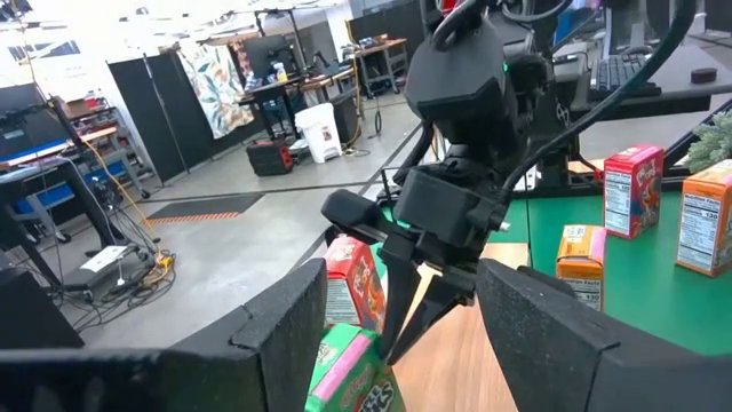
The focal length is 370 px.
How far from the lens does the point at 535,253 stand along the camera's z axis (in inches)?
22.63

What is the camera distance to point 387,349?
0.268 meters

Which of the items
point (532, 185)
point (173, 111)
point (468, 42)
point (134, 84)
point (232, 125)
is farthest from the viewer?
point (232, 125)

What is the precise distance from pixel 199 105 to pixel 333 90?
80.76 inches

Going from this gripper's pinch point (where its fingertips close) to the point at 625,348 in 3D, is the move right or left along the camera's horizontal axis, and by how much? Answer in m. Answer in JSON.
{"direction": "right", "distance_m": 0.031}

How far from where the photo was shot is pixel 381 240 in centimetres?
29.5

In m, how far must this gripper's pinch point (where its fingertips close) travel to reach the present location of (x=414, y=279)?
0.164

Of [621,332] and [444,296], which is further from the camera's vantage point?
[444,296]

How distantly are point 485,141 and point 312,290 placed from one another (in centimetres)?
20.2

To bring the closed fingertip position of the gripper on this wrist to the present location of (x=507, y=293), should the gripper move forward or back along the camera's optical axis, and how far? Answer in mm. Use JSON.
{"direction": "back", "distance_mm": 22}

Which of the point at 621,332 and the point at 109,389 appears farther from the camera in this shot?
the point at 621,332

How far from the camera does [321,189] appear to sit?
3705mm

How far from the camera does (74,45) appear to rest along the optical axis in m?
4.539

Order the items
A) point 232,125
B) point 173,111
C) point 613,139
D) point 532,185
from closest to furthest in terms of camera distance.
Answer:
1. point 532,185
2. point 613,139
3. point 173,111
4. point 232,125

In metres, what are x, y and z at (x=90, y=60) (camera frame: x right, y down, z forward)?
(-3.537, -1.899, 4.653)

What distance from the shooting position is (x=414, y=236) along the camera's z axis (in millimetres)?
271

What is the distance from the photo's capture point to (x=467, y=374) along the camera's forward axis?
1.193ft

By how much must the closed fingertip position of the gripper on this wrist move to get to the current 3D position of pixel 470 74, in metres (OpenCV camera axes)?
(0.048, -0.097, 0.104)

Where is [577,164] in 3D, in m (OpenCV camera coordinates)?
(0.421, -0.092, 0.747)

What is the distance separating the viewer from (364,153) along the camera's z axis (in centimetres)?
440.7

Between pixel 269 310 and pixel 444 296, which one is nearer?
pixel 269 310

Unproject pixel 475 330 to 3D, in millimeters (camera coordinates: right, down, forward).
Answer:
(118, 135, 413)

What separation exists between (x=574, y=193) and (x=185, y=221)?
3.899 meters

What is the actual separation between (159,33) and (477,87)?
6319 millimetres

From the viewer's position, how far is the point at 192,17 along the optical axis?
540.6cm

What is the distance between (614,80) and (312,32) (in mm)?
5166

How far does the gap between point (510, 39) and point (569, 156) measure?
1.581 ft
